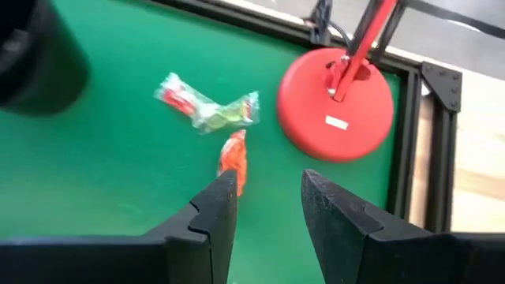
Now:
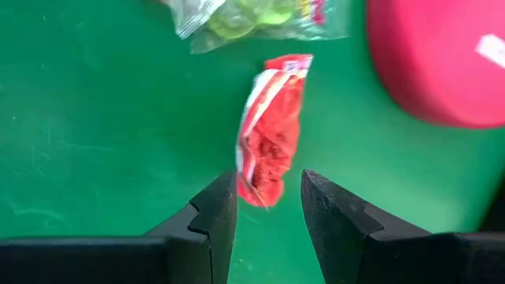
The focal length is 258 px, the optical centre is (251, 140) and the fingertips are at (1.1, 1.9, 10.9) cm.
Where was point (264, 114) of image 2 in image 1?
[228, 154]
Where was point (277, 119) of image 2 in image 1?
[234, 156]
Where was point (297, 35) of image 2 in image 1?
[243, 123]
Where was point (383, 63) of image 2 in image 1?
[288, 130]
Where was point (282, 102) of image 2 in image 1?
[235, 149]
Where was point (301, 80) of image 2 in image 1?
[242, 140]
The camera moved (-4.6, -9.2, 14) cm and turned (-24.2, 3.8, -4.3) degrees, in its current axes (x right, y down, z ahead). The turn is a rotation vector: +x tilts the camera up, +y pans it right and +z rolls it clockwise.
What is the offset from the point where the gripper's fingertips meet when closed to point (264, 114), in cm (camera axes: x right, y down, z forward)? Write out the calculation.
Same point in image 1: (228, 154)
Lens distortion: small
Corrected for the turn = (228, 154) rotated by (24.2, -3.8, 4.3) degrees = (211, 37)
Disparity in y = 37 − 114 = -77 px
Pixels from centre = 37 − 140 = -103 px
Depth = (focal length × move down − pixels from centre × move ahead) ÷ disparity = (258 × (-9.2) − (-103) × 14) ÷ (-77) = (-2373.6 − (-1442)) ÷ (-77) = -931.6 ÷ (-77) = 12.1 cm
Right of the camera = (x − centre x) × depth ÷ focal length = (264 − 251) × 12.1 ÷ 258 = 0.6 cm
Down from the camera = (y − centre y) × depth ÷ focal length = (114 − 140) × 12.1 ÷ 258 = -1.2 cm
From the fingertips = (right, down, depth) − fingertips = (0.6, -1.2, 12.1) − (1.1, 1.9, 10.9) = (-0.5, -3.1, 1.2) cm
Between the fingers? no
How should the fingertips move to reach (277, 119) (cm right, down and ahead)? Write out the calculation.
Same point in image 1: (234, 156)
Lens distortion: small
Corrected for the turn = (234, 156) rotated by (24.2, -3.8, 4.3) degrees = (218, 40)
Disparity in y = 40 − 119 = -79 px
Pixels from centre = 40 − 140 = -100 px
Depth = (focal length × move down − pixels from centre × move ahead) ÷ disparity = (258 × (-9.2) − (-100) × 14) ÷ (-79) = (-2373.6 − (-1400)) ÷ (-79) = -973.6 ÷ (-79) = 12.3 cm
Right of the camera = (x − centre x) × depth ÷ focal length = (277 − 251) × 12.3 ÷ 258 = 1.2 cm
Down from the camera = (y − centre y) × depth ÷ focal length = (119 − 140) × 12.3 ÷ 258 = -1.0 cm
From the fingertips = (right, down, depth) − fingertips = (1.2, -1.0, 12.3) − (1.1, 1.9, 10.9) = (0.1, -2.9, 1.4) cm
Between the fingers? no
